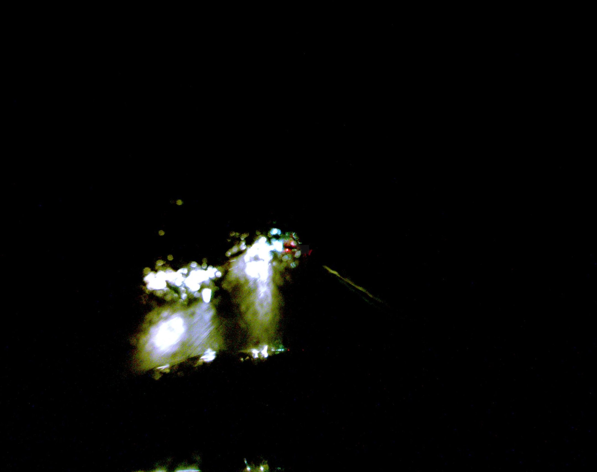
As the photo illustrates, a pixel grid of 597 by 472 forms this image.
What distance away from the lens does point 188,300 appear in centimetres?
869

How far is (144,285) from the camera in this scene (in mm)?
10294

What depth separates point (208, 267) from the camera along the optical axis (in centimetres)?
906

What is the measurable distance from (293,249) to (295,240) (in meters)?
0.88

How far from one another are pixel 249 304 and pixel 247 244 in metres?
34.4

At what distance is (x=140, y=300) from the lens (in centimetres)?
768

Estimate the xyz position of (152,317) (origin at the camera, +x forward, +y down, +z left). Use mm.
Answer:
(5683, 1751, 3167)

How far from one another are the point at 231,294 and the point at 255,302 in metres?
1.42

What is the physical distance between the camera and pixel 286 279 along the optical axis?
11.6 meters

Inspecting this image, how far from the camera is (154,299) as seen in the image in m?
8.05

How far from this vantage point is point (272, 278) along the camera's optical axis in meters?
12.1

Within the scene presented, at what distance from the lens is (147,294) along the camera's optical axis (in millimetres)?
8618

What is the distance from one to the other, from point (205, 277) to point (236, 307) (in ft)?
9.77

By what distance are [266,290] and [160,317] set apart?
377cm

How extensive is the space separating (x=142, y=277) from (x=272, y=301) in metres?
7.48

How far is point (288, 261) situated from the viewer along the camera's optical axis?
88.6 ft

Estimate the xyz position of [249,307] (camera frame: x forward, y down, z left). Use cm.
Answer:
(667, 178, 122)

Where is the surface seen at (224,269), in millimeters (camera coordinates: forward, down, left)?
(9848, 1228, 2736)
